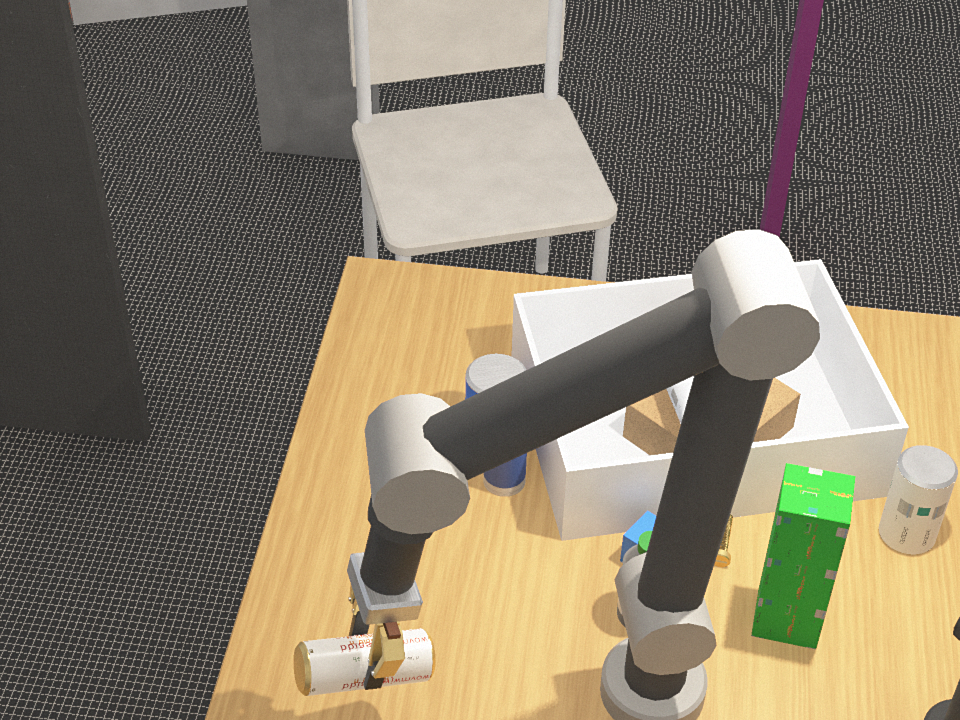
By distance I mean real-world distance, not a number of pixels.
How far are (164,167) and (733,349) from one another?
105.95 inches

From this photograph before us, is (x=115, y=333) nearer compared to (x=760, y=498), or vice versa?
(x=760, y=498)

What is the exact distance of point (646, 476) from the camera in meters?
1.765

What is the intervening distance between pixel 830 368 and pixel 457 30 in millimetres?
1293

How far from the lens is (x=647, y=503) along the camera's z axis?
70.83 inches

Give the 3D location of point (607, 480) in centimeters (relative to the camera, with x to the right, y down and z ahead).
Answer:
(14.3, 13.5, 175.8)

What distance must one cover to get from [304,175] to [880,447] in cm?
217.0

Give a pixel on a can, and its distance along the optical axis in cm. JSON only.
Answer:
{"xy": [917, 499], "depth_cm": 174.1}

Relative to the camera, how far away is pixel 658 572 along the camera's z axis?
1.493m

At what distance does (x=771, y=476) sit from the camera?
1.806 meters

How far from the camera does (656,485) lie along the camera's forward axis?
1.780 meters

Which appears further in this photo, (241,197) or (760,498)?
(241,197)

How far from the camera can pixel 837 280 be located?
346.6 cm

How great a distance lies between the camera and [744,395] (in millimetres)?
1317

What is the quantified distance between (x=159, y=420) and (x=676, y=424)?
5.053 ft

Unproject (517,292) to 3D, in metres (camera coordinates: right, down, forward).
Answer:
(0.051, -0.092, 2.130)

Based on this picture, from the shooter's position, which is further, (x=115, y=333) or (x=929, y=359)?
(x=115, y=333)

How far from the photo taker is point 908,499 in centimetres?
174.9
